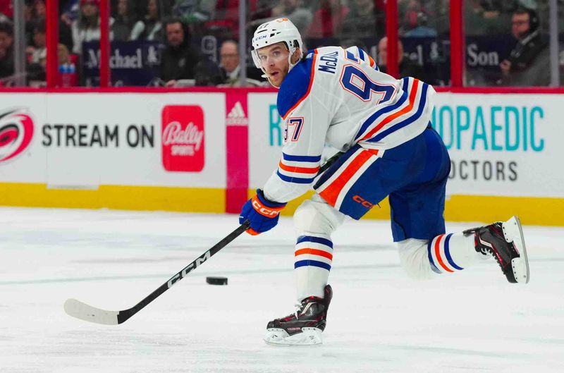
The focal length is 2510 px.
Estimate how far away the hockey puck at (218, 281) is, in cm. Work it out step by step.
Endpoints: (205, 280), (228, 281)
Real span ≈ 9.6 cm
Span in pixels = √((228 - 205)² + (281 - 280)²) = 23 px
Depth = focal length · real span / span in pixels = 2510 · 9.6 / 23 = 1047.7 cm
